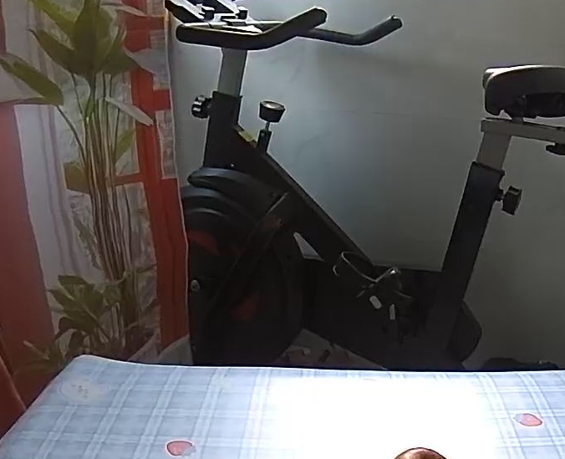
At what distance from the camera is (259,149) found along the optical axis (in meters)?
1.366

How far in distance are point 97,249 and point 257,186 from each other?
1.271 feet

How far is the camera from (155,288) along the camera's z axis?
132.0cm

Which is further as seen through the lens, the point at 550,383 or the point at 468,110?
the point at 468,110

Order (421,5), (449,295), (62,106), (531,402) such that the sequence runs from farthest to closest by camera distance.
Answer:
(421,5)
(449,295)
(62,106)
(531,402)

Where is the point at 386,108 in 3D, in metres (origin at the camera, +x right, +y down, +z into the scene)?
(0.250, -0.300, 1.495)

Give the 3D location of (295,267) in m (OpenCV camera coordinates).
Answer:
(0.029, 0.086, 1.402)

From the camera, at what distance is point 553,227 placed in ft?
4.551

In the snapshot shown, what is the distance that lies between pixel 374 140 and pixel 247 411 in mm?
1023

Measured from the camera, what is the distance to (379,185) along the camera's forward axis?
61.28 inches

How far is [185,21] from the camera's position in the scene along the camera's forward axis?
1.253 m

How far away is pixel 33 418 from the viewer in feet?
2.084

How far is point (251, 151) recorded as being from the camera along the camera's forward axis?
1.371 m

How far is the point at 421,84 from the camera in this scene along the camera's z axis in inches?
56.54

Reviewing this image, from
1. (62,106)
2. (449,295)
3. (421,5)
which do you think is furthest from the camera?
(421,5)

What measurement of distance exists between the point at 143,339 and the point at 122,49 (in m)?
0.605

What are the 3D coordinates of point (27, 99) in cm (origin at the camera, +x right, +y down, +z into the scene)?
(-42.4, -23.7, 99.0)

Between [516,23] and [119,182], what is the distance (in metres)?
0.928

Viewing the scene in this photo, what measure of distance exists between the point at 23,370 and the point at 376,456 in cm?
73.0

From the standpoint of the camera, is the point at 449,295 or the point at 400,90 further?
the point at 400,90

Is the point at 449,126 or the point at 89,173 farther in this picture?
the point at 449,126

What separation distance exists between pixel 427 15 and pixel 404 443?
1.096m

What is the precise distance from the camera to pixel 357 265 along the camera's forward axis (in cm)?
113.7
